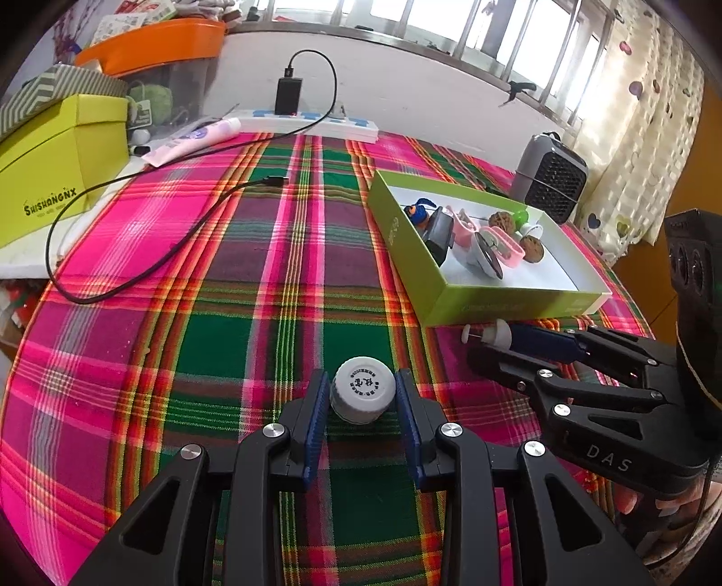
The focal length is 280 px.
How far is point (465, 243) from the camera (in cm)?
23.0
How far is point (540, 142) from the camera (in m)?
0.270
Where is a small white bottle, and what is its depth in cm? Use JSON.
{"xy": [362, 393], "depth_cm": 11.0}
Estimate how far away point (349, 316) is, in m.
0.158
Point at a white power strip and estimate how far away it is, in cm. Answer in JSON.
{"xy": [331, 130], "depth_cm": 36.9}
